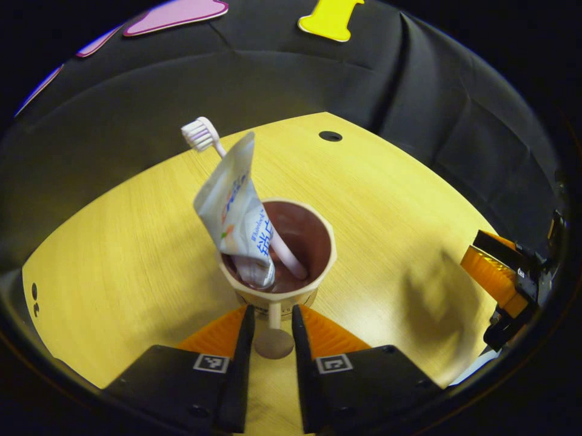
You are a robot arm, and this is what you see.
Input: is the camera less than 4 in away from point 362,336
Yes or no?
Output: no
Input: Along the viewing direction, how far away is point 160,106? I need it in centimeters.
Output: Around 21 cm.
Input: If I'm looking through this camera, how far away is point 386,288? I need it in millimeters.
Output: About 210 mm from the camera.
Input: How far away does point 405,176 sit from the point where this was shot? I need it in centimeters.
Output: Around 34 cm.
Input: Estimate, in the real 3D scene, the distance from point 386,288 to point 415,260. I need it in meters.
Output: Looks like 0.07 m.
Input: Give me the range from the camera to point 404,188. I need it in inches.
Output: 13 in from the camera.
